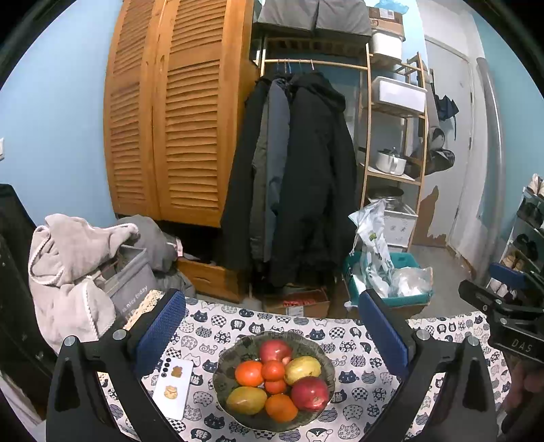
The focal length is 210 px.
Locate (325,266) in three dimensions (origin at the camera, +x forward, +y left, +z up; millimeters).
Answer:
(782, -213, -144)

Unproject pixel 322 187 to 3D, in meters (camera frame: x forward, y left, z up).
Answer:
(0.639, -0.165, 0.131)

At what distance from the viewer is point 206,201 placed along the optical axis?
802 millimetres

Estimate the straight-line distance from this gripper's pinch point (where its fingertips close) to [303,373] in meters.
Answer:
0.318

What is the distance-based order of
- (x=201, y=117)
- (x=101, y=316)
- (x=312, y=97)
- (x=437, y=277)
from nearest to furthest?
(x=101, y=316) → (x=312, y=97) → (x=201, y=117) → (x=437, y=277)

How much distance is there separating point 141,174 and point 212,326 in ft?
2.420

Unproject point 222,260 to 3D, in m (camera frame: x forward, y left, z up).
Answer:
(0.960, 0.226, -0.147)

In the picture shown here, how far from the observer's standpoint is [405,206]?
0.879m

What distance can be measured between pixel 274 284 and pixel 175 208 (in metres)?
0.531

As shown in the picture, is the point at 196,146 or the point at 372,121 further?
the point at 372,121

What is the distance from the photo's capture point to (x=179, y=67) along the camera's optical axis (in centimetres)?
57.0

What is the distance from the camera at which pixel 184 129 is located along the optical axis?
2.257 ft

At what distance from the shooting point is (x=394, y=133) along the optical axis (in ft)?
3.038

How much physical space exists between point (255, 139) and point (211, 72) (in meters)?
0.319

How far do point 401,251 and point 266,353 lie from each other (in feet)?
2.655

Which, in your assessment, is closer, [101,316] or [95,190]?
[101,316]

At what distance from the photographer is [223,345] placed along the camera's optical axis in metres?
0.444

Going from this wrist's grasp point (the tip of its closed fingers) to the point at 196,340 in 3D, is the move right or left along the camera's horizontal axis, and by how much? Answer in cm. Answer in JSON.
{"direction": "left", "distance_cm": 18.5}

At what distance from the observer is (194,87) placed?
60.7cm

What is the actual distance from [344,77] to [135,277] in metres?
1.291

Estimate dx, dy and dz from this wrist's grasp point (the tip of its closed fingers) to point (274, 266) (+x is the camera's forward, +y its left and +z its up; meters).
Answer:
(0.576, -0.014, -0.091)

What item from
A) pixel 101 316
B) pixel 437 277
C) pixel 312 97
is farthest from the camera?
pixel 437 277

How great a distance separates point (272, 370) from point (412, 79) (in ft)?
4.626

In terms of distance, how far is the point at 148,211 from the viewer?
88.0cm

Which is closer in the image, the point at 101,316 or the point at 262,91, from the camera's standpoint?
the point at 101,316

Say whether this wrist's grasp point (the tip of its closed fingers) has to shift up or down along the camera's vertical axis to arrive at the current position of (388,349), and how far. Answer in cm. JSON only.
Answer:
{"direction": "down", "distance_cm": 1.7}

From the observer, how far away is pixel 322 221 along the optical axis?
0.740 m
